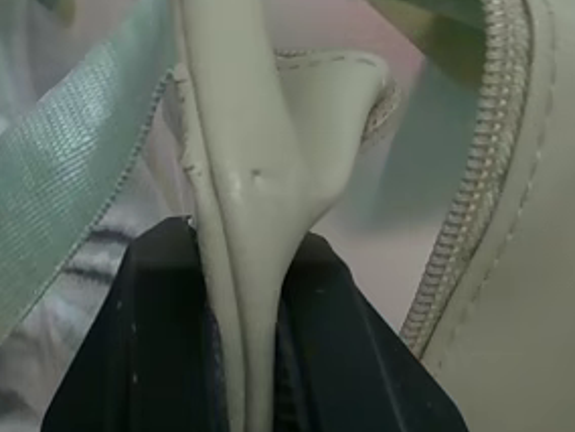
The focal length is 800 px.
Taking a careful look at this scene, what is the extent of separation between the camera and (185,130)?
0.078 meters

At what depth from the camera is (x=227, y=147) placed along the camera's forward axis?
0.076 m

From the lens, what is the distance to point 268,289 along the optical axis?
7.2 cm

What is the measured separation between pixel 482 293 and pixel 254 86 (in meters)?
0.034

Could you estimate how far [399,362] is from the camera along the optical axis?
7.0cm

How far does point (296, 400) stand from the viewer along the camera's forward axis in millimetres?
65

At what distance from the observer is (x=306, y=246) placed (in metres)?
0.080

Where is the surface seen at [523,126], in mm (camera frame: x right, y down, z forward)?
(24, -9, 87)

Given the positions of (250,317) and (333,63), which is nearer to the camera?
(250,317)

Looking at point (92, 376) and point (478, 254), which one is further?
point (478, 254)

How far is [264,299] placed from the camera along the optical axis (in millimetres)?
71

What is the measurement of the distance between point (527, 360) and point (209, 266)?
4.8cm

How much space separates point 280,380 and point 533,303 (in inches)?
1.57

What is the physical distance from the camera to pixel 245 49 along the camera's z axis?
84 millimetres

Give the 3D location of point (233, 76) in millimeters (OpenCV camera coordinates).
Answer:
(-6, -14, 81)

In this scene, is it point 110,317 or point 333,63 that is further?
point 333,63

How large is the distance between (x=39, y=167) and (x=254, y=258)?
1.66 inches

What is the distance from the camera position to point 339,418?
6.5 centimetres

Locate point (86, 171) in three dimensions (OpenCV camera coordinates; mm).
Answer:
(-25, -6, 98)
